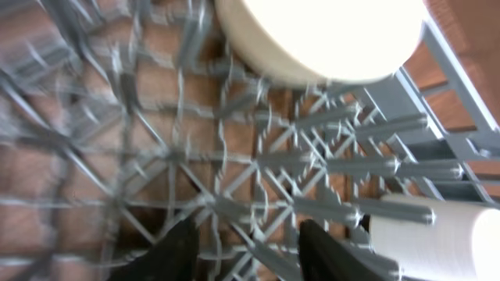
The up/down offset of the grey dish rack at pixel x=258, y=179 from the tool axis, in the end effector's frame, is 6.0cm down.
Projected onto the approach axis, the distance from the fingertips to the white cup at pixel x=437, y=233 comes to 8.0cm.
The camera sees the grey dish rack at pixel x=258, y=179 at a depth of 23.4cm.
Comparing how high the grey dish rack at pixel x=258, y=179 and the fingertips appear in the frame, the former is higher.
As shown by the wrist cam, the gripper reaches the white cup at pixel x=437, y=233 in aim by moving down.
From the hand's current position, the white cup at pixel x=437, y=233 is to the right.
